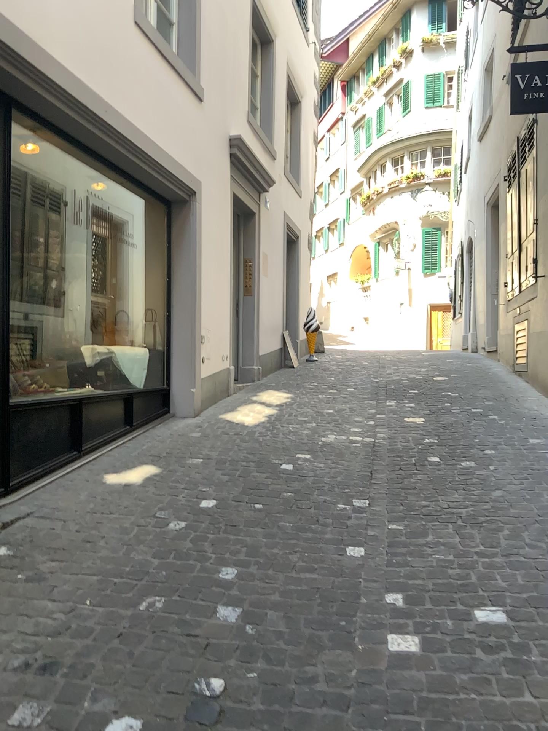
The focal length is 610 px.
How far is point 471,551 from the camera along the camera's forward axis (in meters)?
2.86

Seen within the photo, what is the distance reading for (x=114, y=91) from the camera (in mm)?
4270

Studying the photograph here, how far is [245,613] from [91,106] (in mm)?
3207

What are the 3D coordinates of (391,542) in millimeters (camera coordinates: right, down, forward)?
(571, 882, 3002)

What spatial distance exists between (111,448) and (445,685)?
325 centimetres

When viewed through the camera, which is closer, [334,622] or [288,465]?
[334,622]

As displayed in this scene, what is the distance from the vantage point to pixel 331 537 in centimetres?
309

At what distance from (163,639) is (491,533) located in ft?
5.57

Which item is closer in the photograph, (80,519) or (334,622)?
(334,622)

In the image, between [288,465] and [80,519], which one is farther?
[288,465]

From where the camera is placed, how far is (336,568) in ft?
9.06

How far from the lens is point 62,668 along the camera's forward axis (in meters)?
2.03

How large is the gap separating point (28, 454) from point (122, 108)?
2514 millimetres

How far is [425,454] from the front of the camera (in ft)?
14.7

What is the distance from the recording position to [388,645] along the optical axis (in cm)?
217

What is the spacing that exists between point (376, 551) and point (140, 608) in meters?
1.15

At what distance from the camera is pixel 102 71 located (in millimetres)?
4102

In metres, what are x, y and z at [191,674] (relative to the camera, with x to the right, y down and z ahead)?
(-0.28, 1.02, 2.01)

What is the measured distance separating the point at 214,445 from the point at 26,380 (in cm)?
148

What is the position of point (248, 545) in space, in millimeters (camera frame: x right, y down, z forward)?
(-131, 890, 2982)

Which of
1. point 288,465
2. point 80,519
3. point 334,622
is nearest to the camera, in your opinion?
point 334,622

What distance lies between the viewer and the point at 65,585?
2555 millimetres

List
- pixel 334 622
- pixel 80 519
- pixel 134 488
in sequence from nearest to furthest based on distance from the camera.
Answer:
1. pixel 334 622
2. pixel 80 519
3. pixel 134 488
